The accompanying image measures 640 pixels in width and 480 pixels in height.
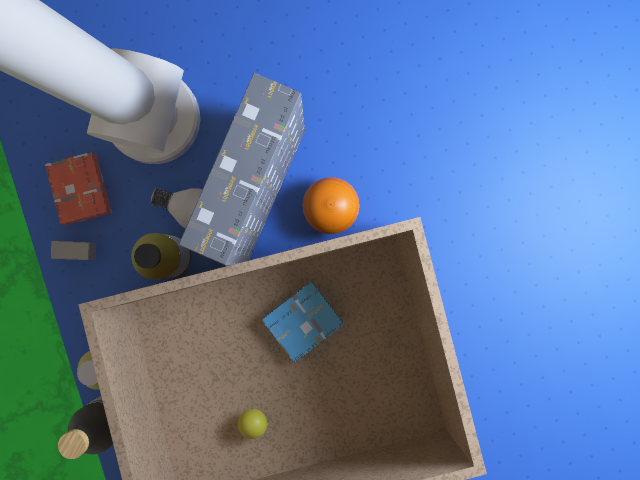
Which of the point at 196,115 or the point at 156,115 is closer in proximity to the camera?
the point at 156,115

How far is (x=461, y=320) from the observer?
1.231 metres

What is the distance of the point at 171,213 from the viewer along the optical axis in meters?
1.198

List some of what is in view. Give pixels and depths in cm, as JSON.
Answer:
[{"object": "ball", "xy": [252, 423], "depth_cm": 118.5}, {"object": "box", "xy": [302, 321], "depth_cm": 119.9}]

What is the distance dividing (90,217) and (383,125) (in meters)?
0.421

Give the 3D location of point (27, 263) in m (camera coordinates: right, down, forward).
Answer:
(-0.705, 0.057, 2.152)

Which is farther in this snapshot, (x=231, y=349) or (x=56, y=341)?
(x=56, y=341)

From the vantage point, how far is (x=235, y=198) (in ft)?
3.127

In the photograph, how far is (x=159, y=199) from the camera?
47.14 inches

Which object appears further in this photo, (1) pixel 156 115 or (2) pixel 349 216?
(2) pixel 349 216

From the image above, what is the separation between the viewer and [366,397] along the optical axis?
4.020 feet

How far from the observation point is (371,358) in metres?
1.227

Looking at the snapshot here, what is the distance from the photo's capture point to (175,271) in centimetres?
114.1

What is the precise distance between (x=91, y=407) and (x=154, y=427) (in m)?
0.117

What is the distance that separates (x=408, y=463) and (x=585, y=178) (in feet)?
1.524

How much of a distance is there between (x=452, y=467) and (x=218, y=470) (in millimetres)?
356

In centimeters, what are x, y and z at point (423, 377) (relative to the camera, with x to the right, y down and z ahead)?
(14.2, 18.9, 122.6)

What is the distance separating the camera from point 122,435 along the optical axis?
1009mm
